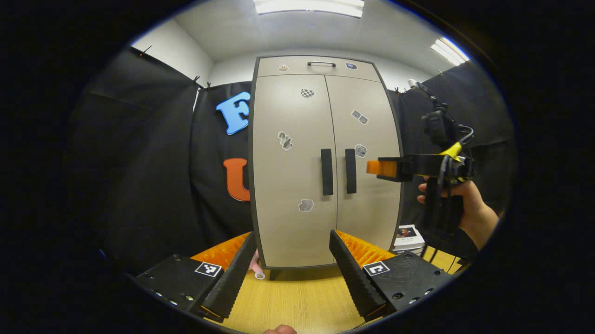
**Question:** How far back from the lens is the spot at 232,144? Round it. Tell me briefly.
**Answer:** About 83 centimetres.

**Question:** Tell me: the spot at 369,117 or the spot at 400,109, which is nearer the camera? Tell me briefly.
**Answer:** The spot at 369,117, I think.

**Question:** For the spot at 315,105 and the spot at 240,249, which is farther from the camera? Tell me briefly.
**Answer:** The spot at 315,105, I'd say.

**Question:** Tell me the distance between the camera and the spot at 328,108. Round it. Tell me briefly.
**Answer:** Looks like 43 centimetres.

**Question:** Work out how far the spot at 220,236 is from the camera's viewpoint. Round it. Answer in a sentence.
**Answer:** I'd say 81 centimetres.

**Question:** Estimate the distance that separates the spot at 315,105 and the spot at 240,249. Round it. Tell me briefly.
**Answer:** Straight line: 46 centimetres.

**Question:** Could you work out the distance between the spot at 328,108 and the spot at 400,109? Round it. Tell me briefly.
**Answer:** 95 centimetres or so.

**Question:** Could you tell me how far apart the spot at 232,144 and the spot at 220,236 really are? Round it. Tell me briefly.
**Answer:** approx 69 centimetres

